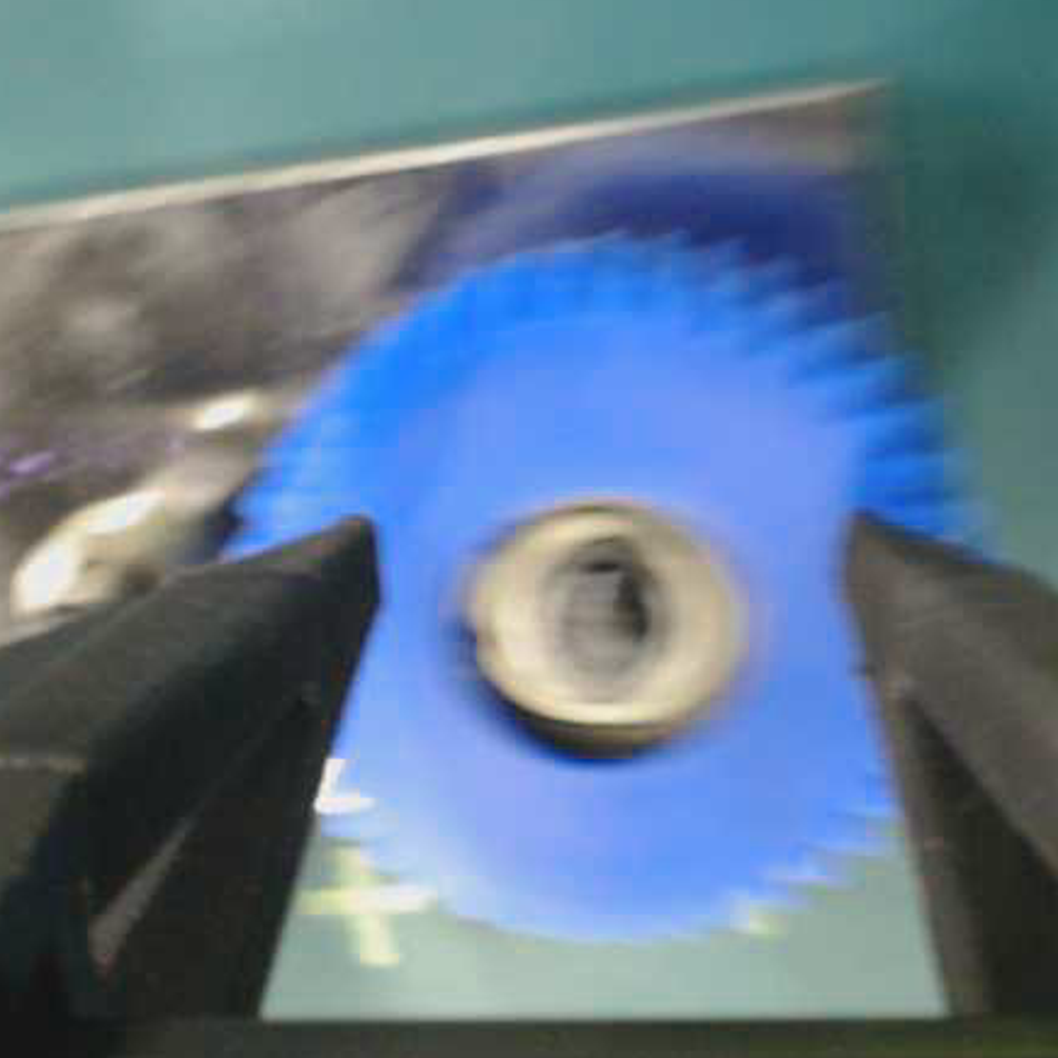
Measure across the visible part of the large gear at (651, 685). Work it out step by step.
Physical span ≈ 8.4 cm
Opposite edges: (513, 260), (728, 921)
Span in pixels = √((728 - 513)² + (921 - 260)²) = 695 px
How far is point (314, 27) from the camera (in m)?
0.227
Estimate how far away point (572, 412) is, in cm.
17.4
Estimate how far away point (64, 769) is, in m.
0.089
